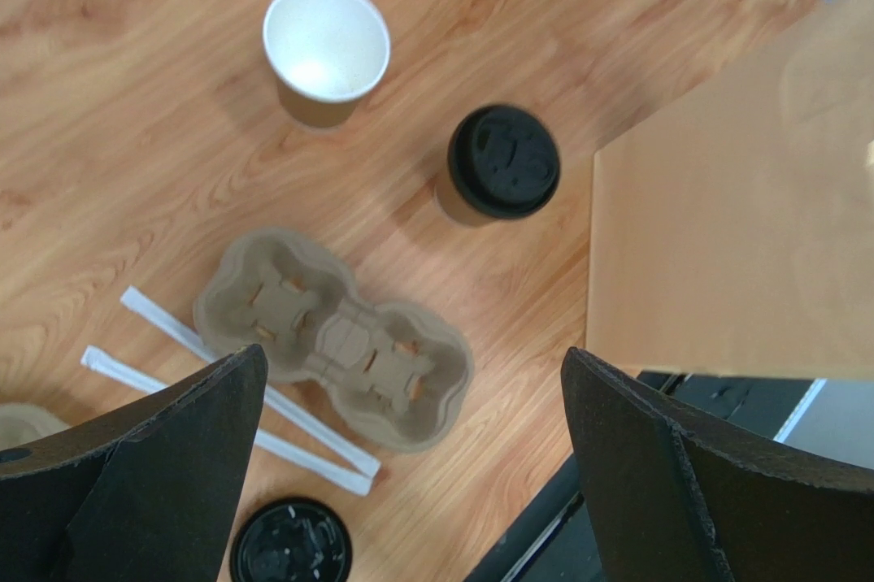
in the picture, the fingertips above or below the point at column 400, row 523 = above
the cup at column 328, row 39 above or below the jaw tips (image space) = above
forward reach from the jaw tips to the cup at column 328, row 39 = 29.7 cm
